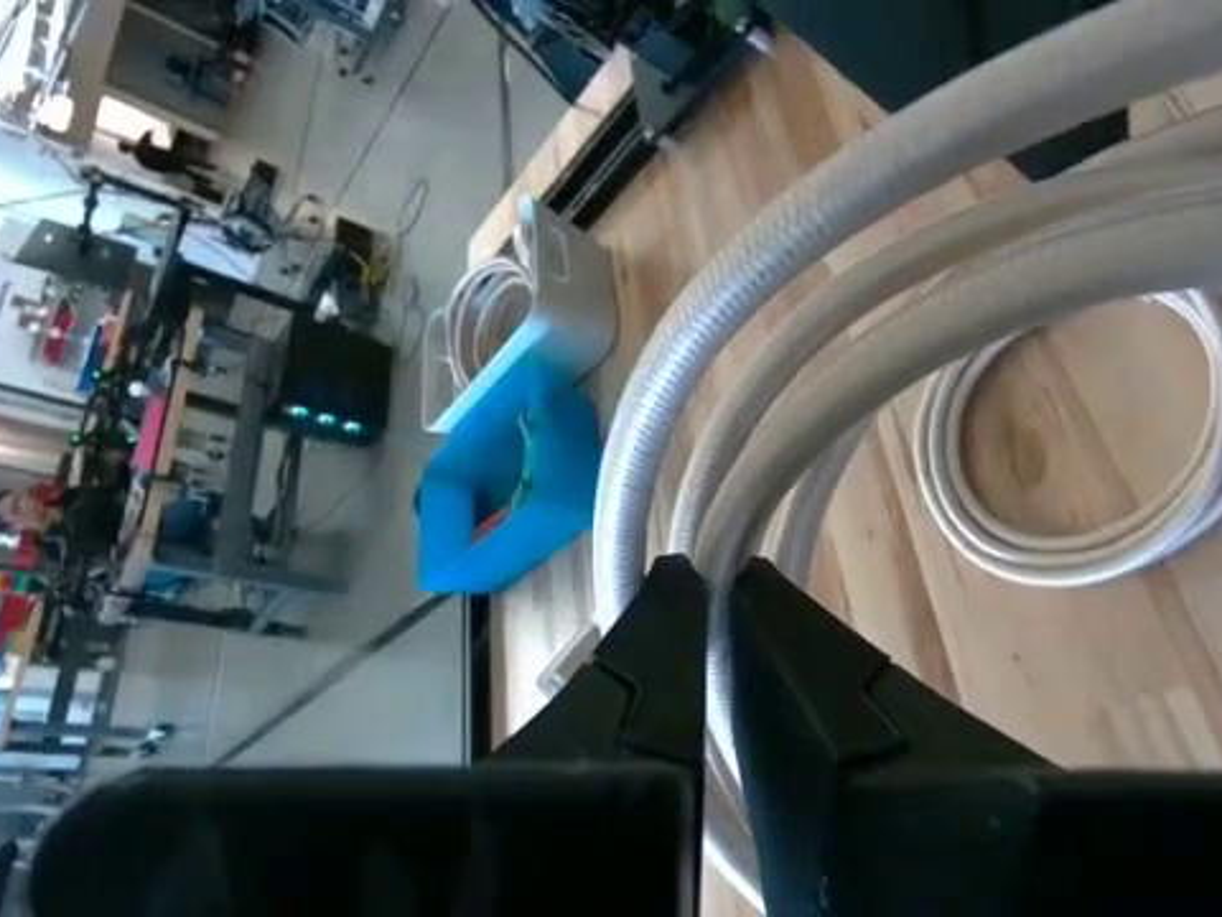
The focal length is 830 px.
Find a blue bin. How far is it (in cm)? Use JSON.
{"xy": [528, 508], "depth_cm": 58.2}
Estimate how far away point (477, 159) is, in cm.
356.8
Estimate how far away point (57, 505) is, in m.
3.384
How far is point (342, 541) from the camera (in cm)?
384.8
